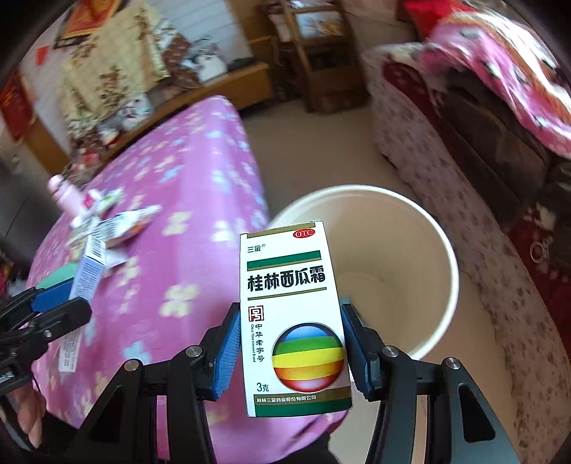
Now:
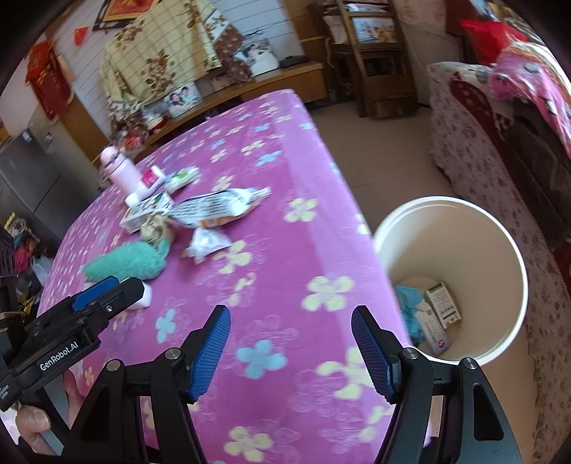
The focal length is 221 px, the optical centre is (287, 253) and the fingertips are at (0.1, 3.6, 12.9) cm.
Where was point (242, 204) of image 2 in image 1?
[126, 225]
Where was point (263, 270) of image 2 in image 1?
[143, 280]
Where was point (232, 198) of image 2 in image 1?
[120, 221]
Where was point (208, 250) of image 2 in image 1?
[109, 266]
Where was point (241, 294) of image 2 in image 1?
[129, 302]
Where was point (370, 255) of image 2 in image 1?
[218, 262]
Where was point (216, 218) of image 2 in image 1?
[110, 240]
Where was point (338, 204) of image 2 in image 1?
[205, 213]
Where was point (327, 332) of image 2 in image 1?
[174, 335]
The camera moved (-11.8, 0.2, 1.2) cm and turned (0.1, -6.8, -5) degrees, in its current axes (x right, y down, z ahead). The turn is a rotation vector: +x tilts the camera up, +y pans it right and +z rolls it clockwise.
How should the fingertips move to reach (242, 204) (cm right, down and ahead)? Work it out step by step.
In image 1: (126, 225)
Lens distortion: too large to triangulate
Depth by eye ≈ 22.8 cm
Right of the camera ≈ -4.9 cm
Down from the camera ≈ -5.3 cm
Offset = (right, down, depth) - fingertips = (-4.9, -5.3, 22.8) - (0.1, 3.6, 12.9) = (-5.0, -8.9, 9.9) cm
Between the fingers? no
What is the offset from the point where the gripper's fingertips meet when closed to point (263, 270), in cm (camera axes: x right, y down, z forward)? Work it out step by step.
In image 1: (143, 280)
Lens distortion: too large to triangulate
Depth by eye ≈ 22.1 cm
Right of the camera = (x - centre x) · depth / focal length = (263 - 287) · 22.1 / 221 = -2.4 cm
Down from the camera = (y - centre y) · depth / focal length = (270 - 253) · 22.1 / 221 = 1.7 cm
Offset = (right, down, depth) - fingertips = (-2.4, 1.7, 22.1) - (0.1, 3.6, 12.9) = (-2.5, -1.9, 9.2) cm
Between the fingers? no
